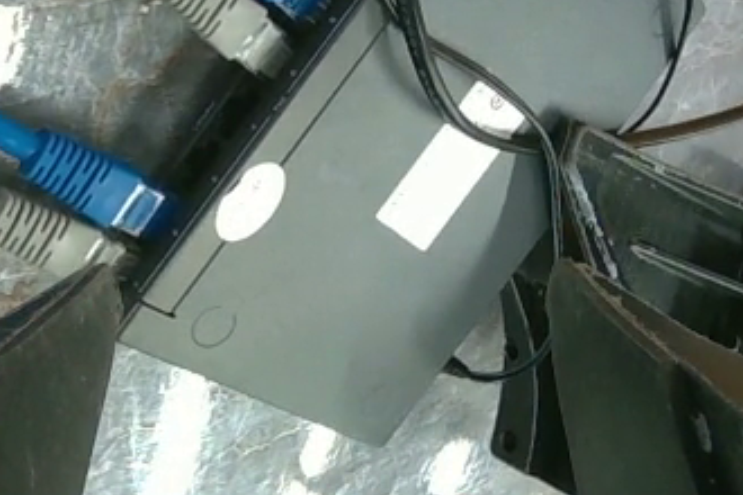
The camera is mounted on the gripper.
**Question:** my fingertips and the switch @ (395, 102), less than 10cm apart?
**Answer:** Yes.

